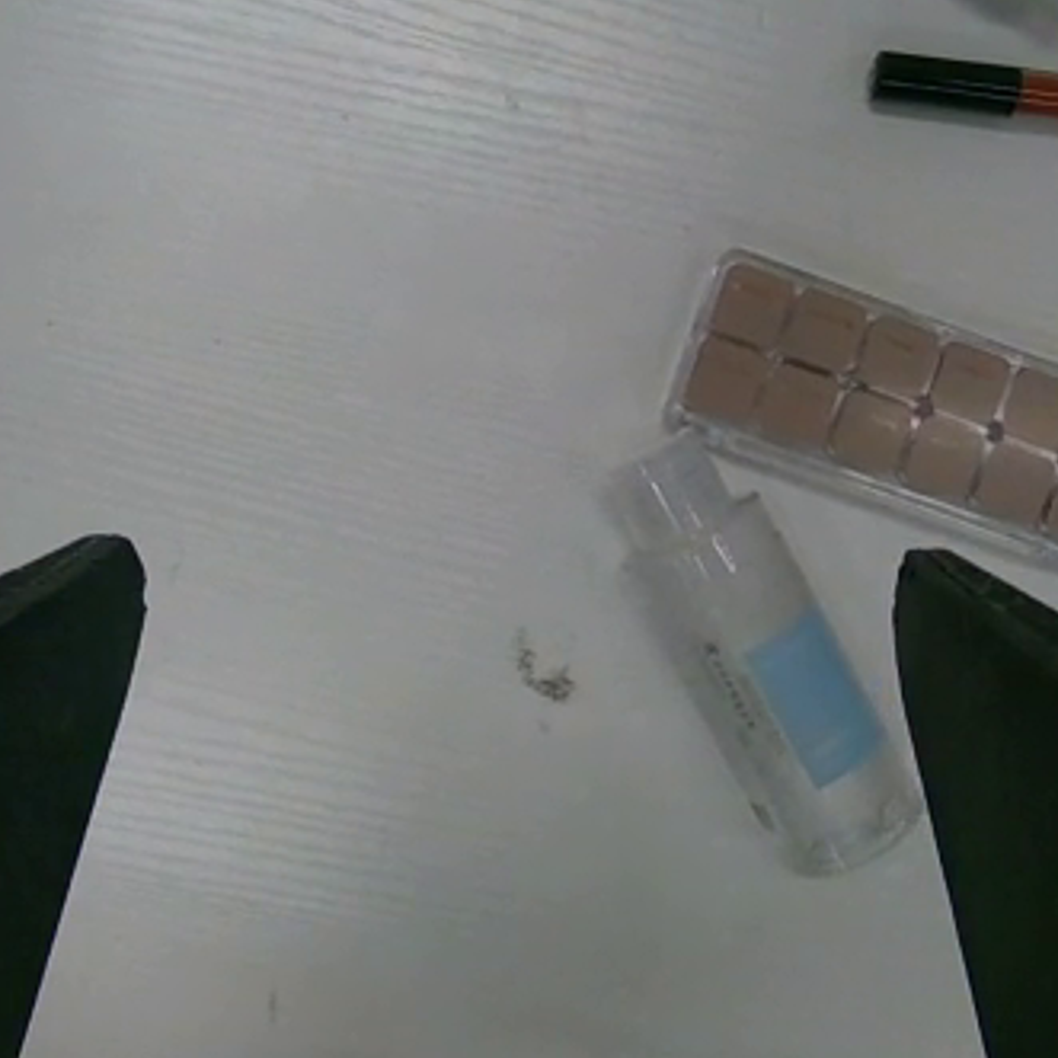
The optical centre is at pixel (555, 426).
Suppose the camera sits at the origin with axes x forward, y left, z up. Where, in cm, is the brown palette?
(33.2, -7.0, 1.1)
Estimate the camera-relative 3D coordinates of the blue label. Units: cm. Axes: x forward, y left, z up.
(30.6, -6.1, -6.2)
